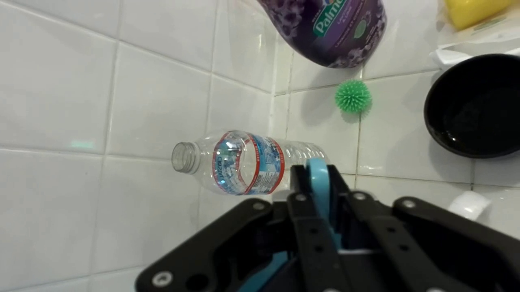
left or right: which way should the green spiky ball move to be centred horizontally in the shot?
left

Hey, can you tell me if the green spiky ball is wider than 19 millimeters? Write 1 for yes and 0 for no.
1

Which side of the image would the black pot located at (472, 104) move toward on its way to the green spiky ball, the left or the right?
left

